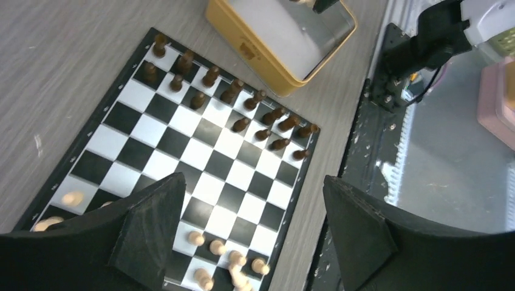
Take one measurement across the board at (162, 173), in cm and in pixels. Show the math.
True size ≈ 28.1 cm
Edge pixels: (83, 127), (282, 244)
Size in pixels = √((282 - 83)² + (244 - 127)²) = 231 px
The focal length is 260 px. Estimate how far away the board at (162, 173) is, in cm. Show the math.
Depth = focal length · true size / size in pixels = 260 · 28.1 / 231 = 31.6 cm
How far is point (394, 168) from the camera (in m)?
0.484
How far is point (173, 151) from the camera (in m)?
0.319
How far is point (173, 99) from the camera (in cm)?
33.1
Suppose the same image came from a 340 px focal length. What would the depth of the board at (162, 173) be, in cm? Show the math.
Depth = focal length · true size / size in pixels = 340 · 28.1 / 231 = 41.4 cm
